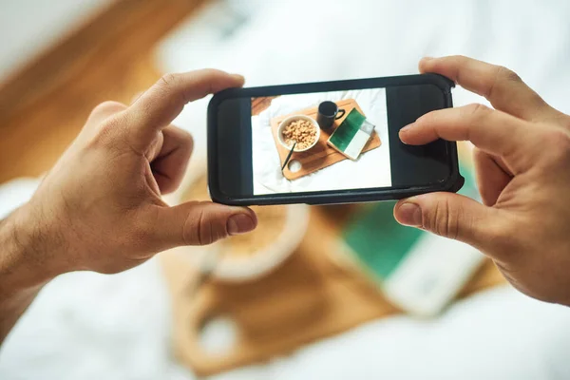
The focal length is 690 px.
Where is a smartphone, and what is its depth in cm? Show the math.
Position in the image: (328, 142)
Edges: (208, 148), (453, 142)
Span in the image = √((453 − 208)² + (148 − 142)²) = 245 px
True span ≈ 14.0 cm
Depth = focal length × true span / span in the image = 690 × 14.0 / 245 = 39.4 cm
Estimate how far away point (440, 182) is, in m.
0.381
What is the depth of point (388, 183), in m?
0.384
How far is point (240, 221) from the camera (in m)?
0.386
